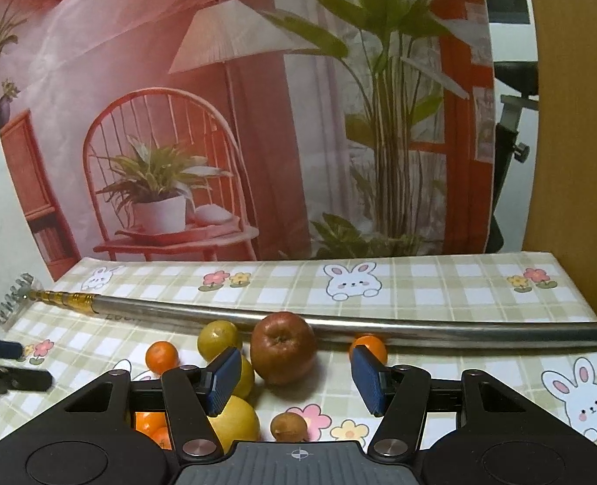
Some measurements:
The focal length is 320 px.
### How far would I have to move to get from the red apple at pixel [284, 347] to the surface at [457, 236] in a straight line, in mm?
529 mm

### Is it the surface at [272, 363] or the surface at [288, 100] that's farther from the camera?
The surface at [288, 100]

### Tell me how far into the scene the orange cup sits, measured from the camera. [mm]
Not in this picture

